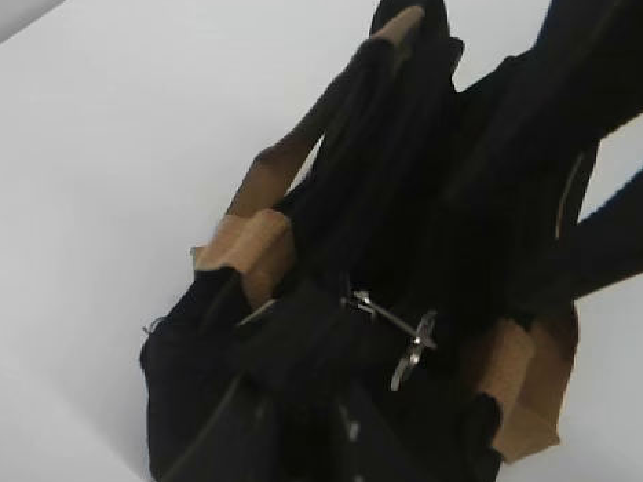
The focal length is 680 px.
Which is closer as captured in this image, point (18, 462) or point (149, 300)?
point (18, 462)

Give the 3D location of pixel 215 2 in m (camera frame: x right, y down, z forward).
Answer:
(-0.091, -0.206, 0.577)

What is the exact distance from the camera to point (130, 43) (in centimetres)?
54.4

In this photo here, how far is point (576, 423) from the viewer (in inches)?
15.69

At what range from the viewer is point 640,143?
0.52 m

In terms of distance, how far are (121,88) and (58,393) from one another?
24.5 centimetres

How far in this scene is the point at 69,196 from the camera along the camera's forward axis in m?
0.46

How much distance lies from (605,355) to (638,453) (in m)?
0.06

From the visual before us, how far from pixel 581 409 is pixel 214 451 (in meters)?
0.36

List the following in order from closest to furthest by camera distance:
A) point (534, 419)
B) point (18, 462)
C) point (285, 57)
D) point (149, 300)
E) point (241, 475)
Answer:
point (241, 475) → point (534, 419) → point (18, 462) → point (149, 300) → point (285, 57)

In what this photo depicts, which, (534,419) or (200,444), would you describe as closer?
(200,444)

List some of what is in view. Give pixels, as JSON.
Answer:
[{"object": "bag", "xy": [394, 192]}]

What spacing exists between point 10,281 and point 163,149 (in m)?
0.14

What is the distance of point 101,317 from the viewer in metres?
0.41

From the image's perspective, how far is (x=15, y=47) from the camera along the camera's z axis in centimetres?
53.7

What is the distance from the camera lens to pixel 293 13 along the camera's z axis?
57.3cm

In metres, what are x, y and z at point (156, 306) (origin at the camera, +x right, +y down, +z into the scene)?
(-0.102, 0.040, 0.414)

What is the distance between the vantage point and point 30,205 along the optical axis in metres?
0.45
